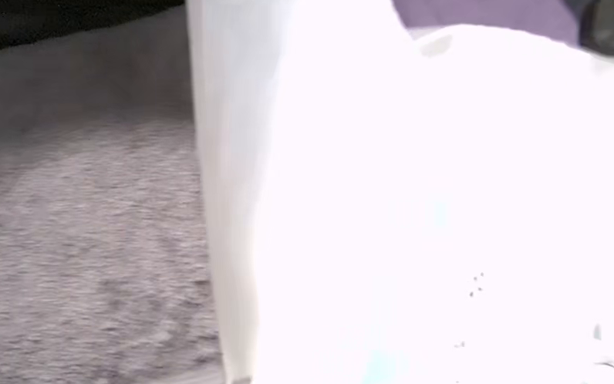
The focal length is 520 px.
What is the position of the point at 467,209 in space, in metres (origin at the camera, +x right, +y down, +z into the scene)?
(0.032, 0.003, 0.113)

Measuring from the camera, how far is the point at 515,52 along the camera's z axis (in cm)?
11.0

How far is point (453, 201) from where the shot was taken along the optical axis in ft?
0.357

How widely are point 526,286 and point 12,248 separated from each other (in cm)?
22.6

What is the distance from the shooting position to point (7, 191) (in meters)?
0.245

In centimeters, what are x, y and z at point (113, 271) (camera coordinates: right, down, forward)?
(-10.2, 3.9, 26.2)

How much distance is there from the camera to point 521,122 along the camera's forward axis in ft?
0.384

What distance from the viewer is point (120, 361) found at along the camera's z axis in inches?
10.04

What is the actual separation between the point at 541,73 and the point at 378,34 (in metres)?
0.054

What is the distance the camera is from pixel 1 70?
0.258 meters

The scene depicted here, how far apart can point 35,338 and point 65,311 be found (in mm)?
18

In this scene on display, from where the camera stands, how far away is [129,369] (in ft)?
0.842

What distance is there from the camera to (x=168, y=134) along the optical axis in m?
0.286

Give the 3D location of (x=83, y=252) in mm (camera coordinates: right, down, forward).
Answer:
(-117, 30, 257)

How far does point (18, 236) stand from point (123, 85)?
0.313ft

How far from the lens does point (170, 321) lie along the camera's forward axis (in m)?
0.269
